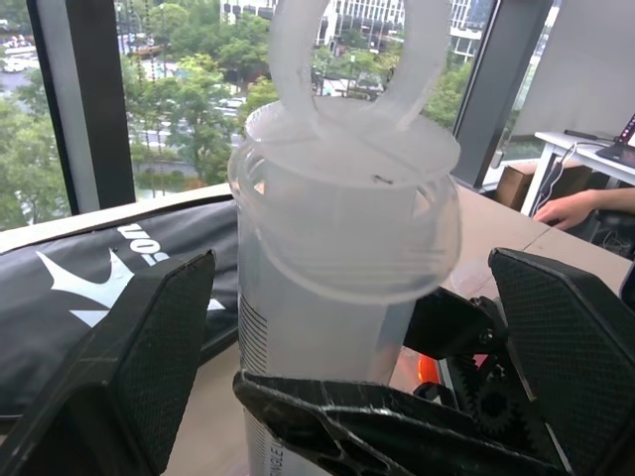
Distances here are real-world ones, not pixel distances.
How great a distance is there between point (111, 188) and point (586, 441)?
2.335ft

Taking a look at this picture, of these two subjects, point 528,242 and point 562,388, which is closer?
point 562,388

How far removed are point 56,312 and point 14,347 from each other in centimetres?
3.8

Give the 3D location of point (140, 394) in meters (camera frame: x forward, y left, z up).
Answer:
(0.061, 0.028, -0.024)

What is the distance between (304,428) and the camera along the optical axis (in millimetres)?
76

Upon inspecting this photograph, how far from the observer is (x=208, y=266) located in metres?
0.098

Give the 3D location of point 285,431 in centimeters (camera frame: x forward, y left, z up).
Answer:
(7.8, 0.7, -3.8)

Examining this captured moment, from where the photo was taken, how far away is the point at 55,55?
0.581m

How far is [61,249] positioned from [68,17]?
0.341 meters

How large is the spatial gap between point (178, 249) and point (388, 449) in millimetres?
350

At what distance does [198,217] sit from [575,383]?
1.333 feet

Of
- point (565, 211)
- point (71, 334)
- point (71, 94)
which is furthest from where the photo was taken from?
point (565, 211)

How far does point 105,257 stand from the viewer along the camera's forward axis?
358 mm

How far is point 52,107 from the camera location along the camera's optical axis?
0.692 meters

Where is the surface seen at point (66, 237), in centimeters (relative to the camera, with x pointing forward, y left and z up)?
(37.4, 24.5, 0.4)

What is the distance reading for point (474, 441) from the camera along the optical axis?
0.078 metres

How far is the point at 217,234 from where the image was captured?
0.417m

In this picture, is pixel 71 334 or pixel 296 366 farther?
pixel 71 334

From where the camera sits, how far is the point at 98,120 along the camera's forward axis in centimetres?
58.4

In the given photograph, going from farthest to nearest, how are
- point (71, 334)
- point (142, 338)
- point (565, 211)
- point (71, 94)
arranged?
point (565, 211)
point (71, 94)
point (71, 334)
point (142, 338)

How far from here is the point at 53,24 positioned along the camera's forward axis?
545 mm

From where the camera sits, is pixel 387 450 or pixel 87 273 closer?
pixel 387 450

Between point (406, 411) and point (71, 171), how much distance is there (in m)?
0.833
